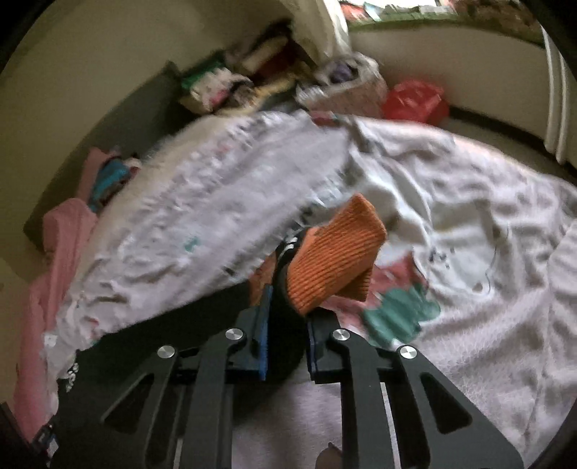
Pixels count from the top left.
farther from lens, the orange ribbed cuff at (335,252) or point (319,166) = point (319,166)
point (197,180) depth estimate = 413 millimeters
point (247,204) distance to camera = 276 millimeters
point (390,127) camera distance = 231 millimeters
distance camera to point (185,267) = 240 millimeters
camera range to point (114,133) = 1228 millimeters
